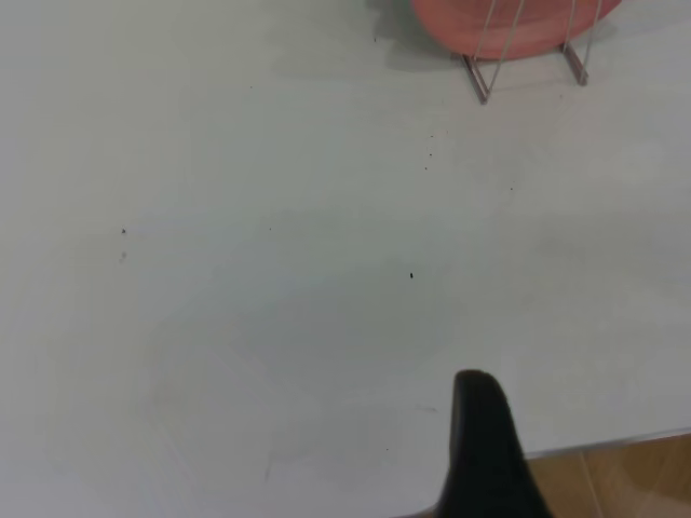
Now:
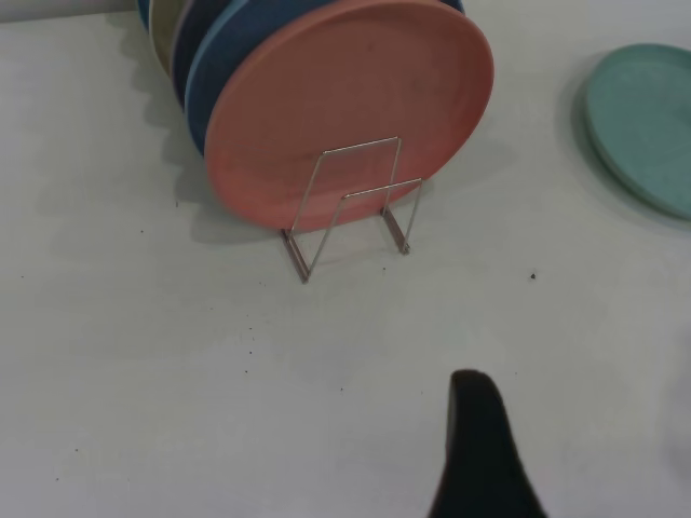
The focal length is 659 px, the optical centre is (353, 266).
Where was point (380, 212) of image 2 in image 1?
[561, 47]
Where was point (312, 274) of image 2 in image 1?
[491, 97]
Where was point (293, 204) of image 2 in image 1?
[477, 32]
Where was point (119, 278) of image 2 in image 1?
[325, 93]
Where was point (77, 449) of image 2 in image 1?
[288, 211]
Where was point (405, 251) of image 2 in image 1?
[583, 83]
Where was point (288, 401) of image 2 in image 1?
[462, 194]
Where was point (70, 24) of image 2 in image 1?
out of view
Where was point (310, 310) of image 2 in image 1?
[487, 126]
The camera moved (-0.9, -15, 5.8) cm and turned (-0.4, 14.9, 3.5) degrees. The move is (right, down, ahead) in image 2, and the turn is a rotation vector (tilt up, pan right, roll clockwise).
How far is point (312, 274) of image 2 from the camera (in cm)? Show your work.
Same point in image 1: (491, 97)
Lens distortion: small
Without the rotation = (491, 97) rotated by (0.4, -14.9, -3.5) degrees = (307, 92)
Parallax in y = 92 - 274 = -182 px
Pixels from centre = 92 - 266 = -174 px
Depth = (focal length * move down - pixels from centre * move ahead) / parallax = (659 * (-15) - (-174) * 5.8) / (-182) = (-9885 - (-1009.2)) / (-182) = -8875.8 / (-182) = 48.8 cm
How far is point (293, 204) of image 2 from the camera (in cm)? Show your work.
Same point in image 1: (477, 32)
Lens distortion: small
Without the rotation = (477, 32) rotated by (0.4, -14.9, -3.5) degrees = (290, 28)
Parallax in y = 28 - 204 = -176 px
Pixels from centre = 28 - 266 = -238 px
Depth = (focal length * move down - pixels from centre * move ahead) / parallax = (659 * (-15) - (-238) * 5.8) / (-176) = (-9885 - (-1380.4)) / (-176) = -8504.6 / (-176) = 48.3 cm
